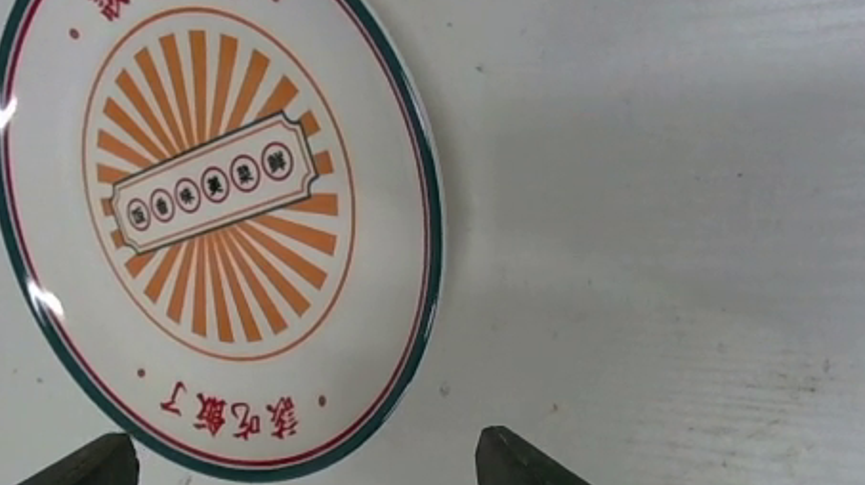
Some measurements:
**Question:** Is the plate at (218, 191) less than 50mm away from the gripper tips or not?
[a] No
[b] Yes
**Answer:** a

